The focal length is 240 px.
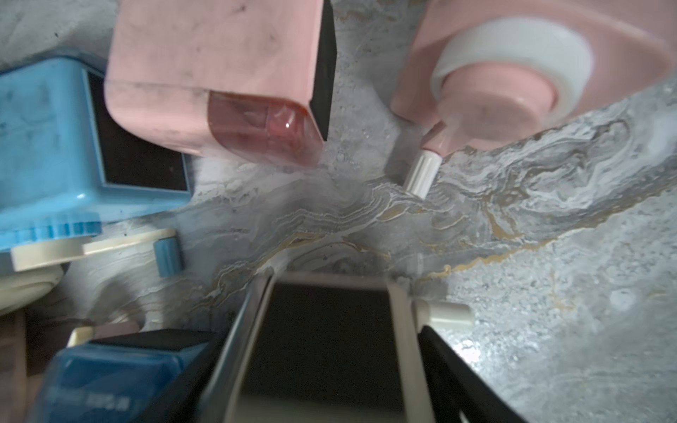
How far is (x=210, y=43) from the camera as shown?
0.079 metres

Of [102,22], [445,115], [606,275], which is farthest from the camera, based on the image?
[102,22]

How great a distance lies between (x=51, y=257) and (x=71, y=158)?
0.055 metres

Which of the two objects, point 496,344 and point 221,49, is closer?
point 221,49

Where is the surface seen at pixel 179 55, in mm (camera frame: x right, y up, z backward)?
(-50, 48, -79)

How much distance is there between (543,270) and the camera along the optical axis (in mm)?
118

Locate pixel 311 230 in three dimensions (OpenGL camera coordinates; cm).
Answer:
(-1.0, -1.1, -12.8)

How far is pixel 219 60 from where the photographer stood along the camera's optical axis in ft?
0.256

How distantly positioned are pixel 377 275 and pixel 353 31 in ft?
0.404

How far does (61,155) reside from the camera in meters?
0.079

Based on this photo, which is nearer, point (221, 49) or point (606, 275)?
point (221, 49)

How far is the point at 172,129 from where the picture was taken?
3.32 inches

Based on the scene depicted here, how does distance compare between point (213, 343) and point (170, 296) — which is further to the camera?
point (170, 296)

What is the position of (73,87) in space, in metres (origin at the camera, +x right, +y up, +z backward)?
(-0.088, 0.039, -0.081)

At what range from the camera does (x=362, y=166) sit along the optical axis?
0.126 m

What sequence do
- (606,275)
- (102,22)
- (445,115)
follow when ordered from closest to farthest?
(445,115)
(606,275)
(102,22)

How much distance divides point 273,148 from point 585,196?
151 millimetres

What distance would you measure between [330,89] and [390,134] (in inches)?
1.47

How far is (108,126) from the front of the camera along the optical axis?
0.088m

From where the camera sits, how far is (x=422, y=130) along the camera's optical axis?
12.4 centimetres

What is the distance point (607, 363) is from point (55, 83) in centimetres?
25.4

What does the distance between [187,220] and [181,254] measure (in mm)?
18

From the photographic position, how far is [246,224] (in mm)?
131
